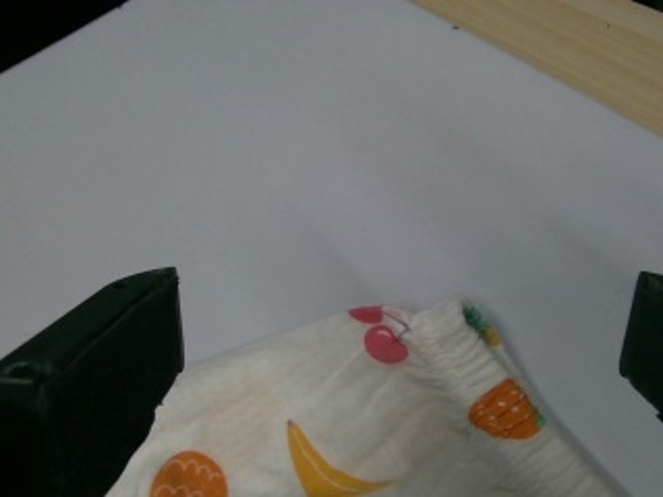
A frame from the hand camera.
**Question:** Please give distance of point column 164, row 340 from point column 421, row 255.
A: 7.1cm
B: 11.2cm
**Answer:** B

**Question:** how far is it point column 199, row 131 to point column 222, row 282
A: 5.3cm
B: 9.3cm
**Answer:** B

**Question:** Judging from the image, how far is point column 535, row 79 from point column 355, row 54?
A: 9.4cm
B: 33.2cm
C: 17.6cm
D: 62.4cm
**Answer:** A

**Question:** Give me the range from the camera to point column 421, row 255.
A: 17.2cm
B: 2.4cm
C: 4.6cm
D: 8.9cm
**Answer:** A

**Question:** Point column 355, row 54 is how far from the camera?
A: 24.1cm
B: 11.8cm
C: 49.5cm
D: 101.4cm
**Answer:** A

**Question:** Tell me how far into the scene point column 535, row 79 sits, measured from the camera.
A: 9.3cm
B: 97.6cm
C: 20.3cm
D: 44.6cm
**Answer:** C

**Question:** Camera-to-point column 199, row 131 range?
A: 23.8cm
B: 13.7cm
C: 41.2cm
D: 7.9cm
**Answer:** A

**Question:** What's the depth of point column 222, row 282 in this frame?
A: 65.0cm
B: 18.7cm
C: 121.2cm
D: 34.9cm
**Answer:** B

